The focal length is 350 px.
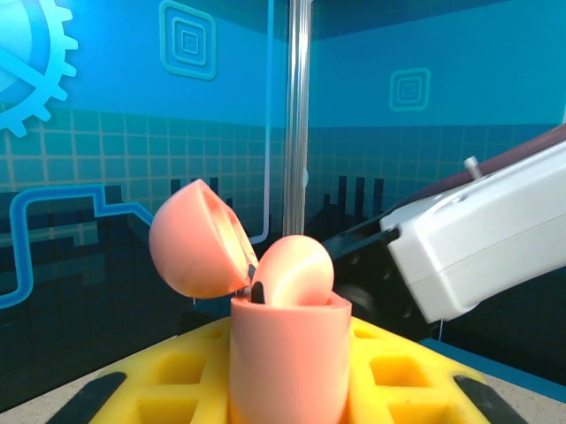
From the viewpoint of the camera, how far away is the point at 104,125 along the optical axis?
0.513m

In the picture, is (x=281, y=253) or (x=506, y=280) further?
(x=506, y=280)

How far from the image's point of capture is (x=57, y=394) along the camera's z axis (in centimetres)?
48.6

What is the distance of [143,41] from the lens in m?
0.540

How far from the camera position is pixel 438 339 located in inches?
26.25

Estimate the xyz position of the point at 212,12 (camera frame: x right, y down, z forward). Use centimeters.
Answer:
(-12.9, -36.5, 62.6)

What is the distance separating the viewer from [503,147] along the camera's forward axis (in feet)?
1.844

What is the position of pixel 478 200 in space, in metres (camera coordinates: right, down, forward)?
(0.095, -0.006, 0.166)

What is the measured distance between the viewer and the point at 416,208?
19.5 cm

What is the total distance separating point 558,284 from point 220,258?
25.94 inches

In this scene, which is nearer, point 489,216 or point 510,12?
point 489,216

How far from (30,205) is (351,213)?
22.72 inches

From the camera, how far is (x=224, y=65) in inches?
26.04

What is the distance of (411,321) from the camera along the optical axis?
172 mm

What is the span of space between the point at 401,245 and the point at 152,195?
1.652ft

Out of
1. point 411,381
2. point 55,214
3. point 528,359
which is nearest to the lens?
point 411,381

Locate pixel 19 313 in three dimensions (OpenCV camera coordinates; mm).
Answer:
(-354, 137, 457)

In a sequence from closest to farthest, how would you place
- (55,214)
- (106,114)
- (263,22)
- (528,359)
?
(55,214), (106,114), (528,359), (263,22)

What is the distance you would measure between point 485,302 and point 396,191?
25.6 cm

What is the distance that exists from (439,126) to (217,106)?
0.416m

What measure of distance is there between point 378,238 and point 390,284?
2.4 cm

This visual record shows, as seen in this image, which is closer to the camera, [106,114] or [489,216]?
[489,216]

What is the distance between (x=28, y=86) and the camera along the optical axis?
0.437 meters
